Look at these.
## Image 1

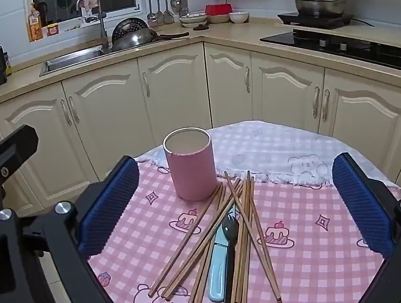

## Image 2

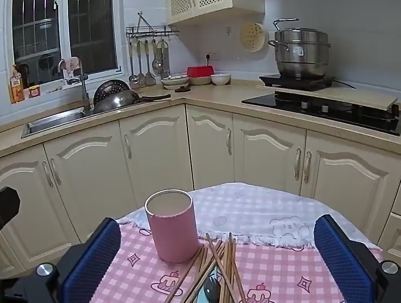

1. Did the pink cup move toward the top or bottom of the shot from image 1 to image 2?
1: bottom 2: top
1: bottom
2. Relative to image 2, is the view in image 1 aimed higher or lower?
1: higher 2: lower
2: lower
